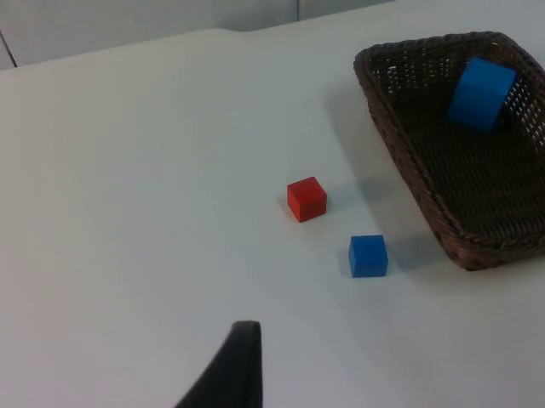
(1) The blue block seen at [368, 256] less wide than 2cm?
(a) No
(b) Yes
Solution: (a) No
(2) Determine the physical width of the red block seen at [306, 200].
(a) 4.1cm
(b) 1.6cm
(c) 2.5cm
Solution: (a) 4.1cm
(3) How far would I have to move to get from the blue block seen at [368, 256] to the basket seen at [409, 162] in a straight line?
(a) 20.0cm
(b) 4.4cm
(c) 42.7cm
(d) 9.4cm
Solution: (d) 9.4cm
